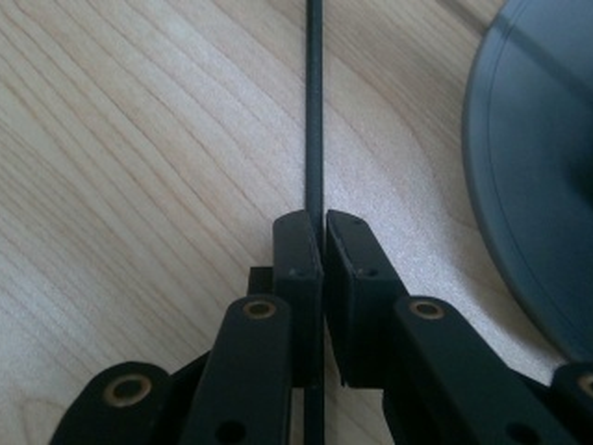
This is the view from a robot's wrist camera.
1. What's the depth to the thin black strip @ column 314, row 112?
11.9 cm
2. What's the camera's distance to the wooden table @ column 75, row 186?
11.4 cm
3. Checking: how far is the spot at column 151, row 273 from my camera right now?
11.1 cm
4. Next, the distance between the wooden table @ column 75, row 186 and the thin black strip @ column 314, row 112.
7.3 cm
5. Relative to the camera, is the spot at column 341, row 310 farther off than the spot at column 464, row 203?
No
